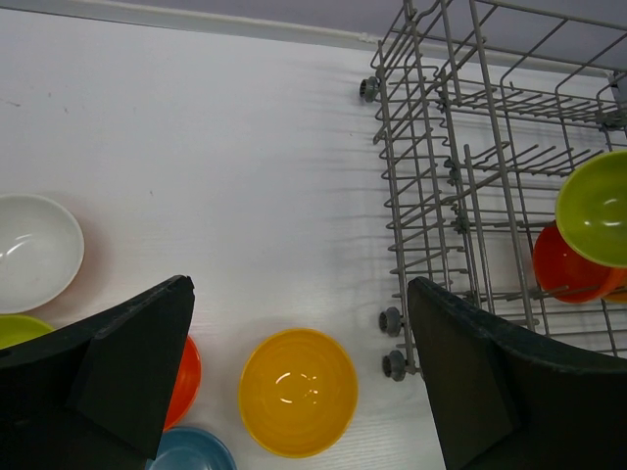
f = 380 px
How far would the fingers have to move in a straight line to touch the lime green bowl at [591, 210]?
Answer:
The gap is 38.2 centimetres.
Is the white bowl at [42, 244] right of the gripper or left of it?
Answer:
For the white bowl at [42, 244], it's left.
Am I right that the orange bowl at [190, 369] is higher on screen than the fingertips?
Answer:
No.
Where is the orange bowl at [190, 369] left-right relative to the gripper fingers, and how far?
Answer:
Roughly 12.0 centimetres to the left for the orange bowl at [190, 369].
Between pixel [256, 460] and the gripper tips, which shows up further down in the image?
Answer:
In the image, pixel [256, 460] appears further down.
